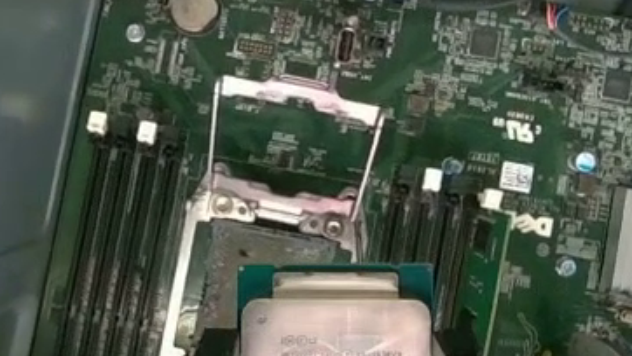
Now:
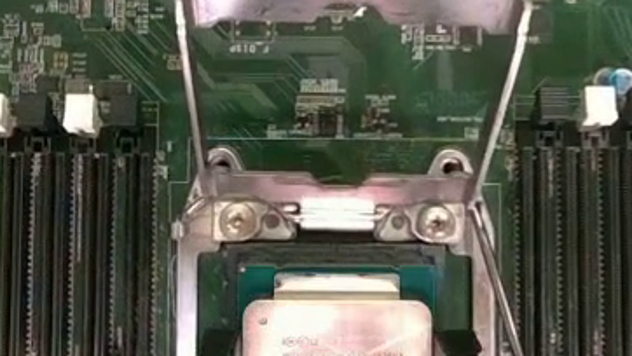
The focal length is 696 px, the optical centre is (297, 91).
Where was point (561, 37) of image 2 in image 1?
[428, 135]
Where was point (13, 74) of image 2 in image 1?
[108, 98]
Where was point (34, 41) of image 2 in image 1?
[123, 81]
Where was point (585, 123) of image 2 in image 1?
[423, 187]
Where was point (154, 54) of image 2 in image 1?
[191, 102]
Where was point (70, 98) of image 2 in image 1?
[144, 123]
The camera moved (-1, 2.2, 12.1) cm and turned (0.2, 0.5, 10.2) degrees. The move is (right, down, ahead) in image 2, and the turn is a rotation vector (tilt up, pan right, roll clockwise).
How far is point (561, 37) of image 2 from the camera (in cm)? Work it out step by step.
Match in image 1: (428, 135)
Lens distortion: small
With the camera's turn undone = (428, 135) rotated by (-0.2, -0.5, -10.2) degrees = (428, 114)
Disparity in x = 428 - 561 = -133 px
Pixels from centre = 428 - 297 = 131 px
Depth = (focal length * move right - pixels from centre * move ahead) / disparity = (696 * (-1) - 131 * 12.1) / (-133) = (-696 - 1585.1) / (-133) = -2281.1 / (-133) = 17.2 cm
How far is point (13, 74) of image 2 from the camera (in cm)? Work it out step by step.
Match in image 1: (108, 98)
Lens distortion: small
With the camera's turn undone = (108, 98) rotated by (-0.2, -0.5, -10.2) degrees = (106, 134)
Disparity in x = 106 - 13 = 93 px
Pixels from centre = 106 - 297 = -191 px
Depth = (focal length * move right - pixels from centre * move ahead) / disparity = (696 * (-1) - (-191) * 12.1) / 93 = (-696 - (-2311.1)) / 93 = 1615.1 / 93 = 17.4 cm
